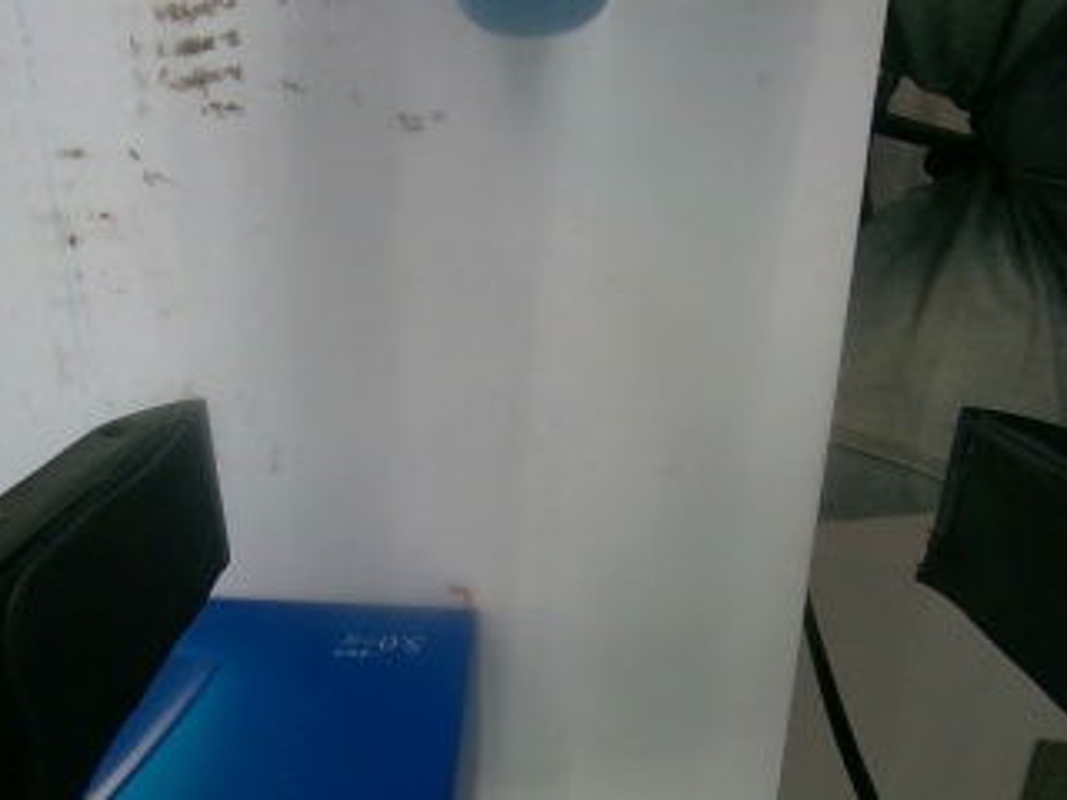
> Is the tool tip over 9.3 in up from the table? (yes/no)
No
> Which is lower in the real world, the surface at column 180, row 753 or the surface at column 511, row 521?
The surface at column 511, row 521
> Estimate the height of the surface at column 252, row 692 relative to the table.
Approx. 2.3 in
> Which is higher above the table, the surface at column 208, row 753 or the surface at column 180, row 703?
The surface at column 208, row 753
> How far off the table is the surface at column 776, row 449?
Approx. 0.0 in
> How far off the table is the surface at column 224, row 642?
Approx. 1.2 in
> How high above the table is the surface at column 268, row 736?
Approx. 3.1 in
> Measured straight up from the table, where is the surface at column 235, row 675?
Approx. 2.0 in
